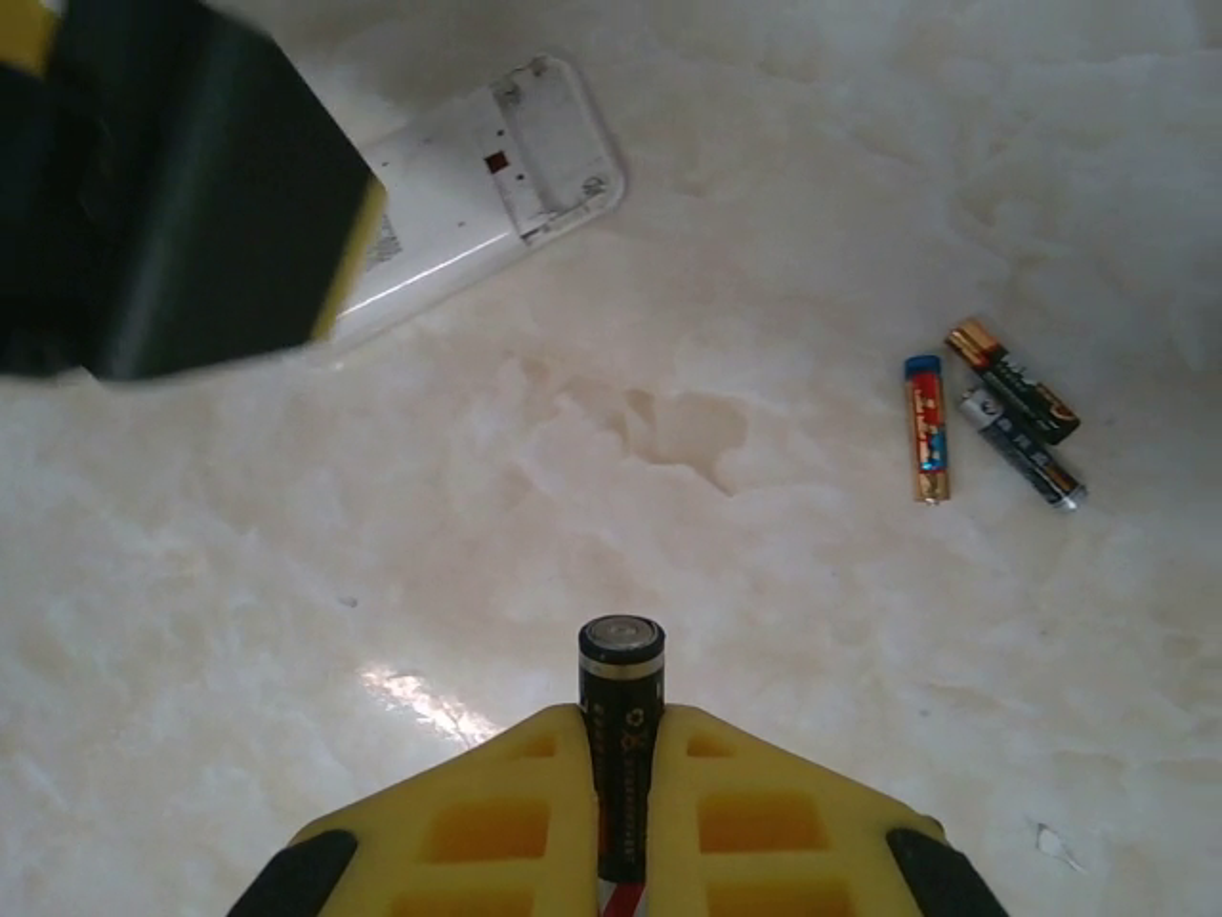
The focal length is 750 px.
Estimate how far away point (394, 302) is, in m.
0.25
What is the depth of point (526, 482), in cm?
24.6
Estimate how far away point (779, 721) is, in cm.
22.9
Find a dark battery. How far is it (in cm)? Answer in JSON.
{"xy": [995, 421], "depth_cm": 21.2}
